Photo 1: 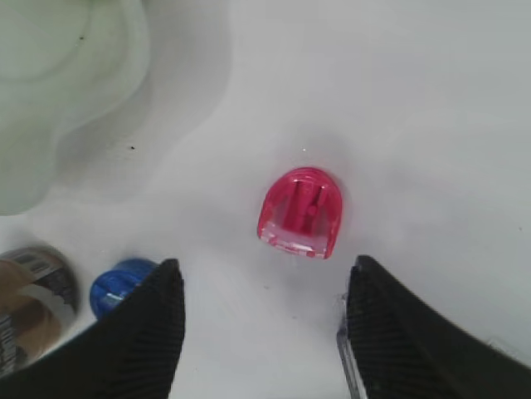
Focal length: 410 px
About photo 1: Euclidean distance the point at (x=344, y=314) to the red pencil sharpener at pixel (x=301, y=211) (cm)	6.0
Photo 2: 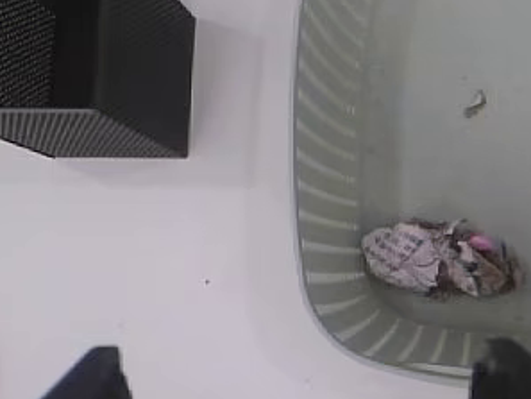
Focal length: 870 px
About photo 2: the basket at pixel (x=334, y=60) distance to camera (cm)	36.7
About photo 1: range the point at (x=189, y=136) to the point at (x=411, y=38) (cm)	11.4
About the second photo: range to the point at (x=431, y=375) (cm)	28.8
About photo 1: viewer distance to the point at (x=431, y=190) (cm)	18.7
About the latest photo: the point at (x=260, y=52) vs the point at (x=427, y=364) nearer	point at (x=427, y=364)
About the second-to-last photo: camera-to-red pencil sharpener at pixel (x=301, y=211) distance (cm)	18.5
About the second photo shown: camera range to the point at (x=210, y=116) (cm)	42.6
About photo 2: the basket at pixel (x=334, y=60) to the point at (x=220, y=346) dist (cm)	14.2
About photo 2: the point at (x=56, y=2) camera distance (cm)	42.0
